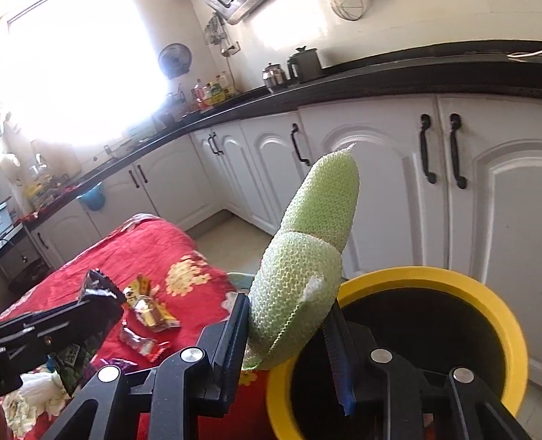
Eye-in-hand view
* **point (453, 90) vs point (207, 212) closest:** point (453, 90)
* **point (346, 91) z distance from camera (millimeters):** 503
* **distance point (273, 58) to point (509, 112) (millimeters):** 1524
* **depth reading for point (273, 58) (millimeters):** 1496
